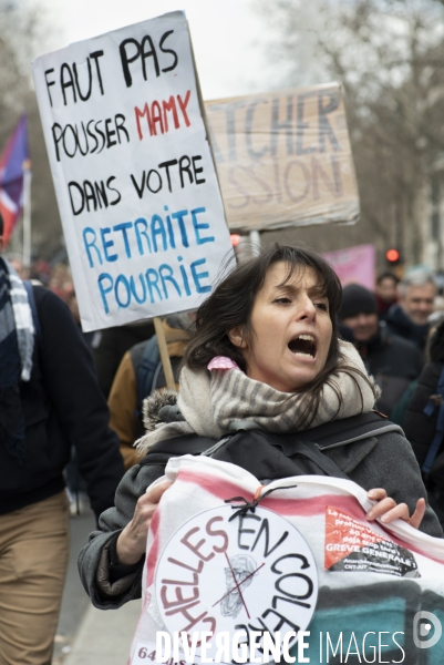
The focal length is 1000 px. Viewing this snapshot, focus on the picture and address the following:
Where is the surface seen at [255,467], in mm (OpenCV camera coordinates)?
(70, 282, 2084)

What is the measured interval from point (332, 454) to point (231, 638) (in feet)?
1.60

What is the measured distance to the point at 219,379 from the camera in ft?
7.45

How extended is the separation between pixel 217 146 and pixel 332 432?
417cm

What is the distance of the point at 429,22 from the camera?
2392cm

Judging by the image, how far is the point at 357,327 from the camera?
6.20 m

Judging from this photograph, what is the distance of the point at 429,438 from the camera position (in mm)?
4168

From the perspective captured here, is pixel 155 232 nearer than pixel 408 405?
Yes

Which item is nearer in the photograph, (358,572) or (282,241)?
(358,572)

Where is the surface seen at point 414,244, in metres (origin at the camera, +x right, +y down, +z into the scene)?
(7.08, -3.23, 36.56)

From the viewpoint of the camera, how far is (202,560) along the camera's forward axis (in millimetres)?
1951

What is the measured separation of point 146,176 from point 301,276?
161 centimetres

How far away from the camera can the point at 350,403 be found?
2.20 m

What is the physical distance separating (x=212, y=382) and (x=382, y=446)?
41 cm

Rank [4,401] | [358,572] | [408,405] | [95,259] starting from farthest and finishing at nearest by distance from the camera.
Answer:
[408,405]
[95,259]
[4,401]
[358,572]

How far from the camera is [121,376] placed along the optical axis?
4.57 meters

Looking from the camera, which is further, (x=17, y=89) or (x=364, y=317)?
(x=17, y=89)

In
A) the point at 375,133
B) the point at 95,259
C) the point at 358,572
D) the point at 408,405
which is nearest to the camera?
the point at 358,572

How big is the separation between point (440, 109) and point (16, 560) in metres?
26.3

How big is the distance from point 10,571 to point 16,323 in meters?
0.83

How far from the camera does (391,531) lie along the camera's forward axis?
2037 mm

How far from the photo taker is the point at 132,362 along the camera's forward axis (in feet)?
14.9

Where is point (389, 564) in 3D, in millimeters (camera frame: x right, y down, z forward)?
(325, 451, 1936)
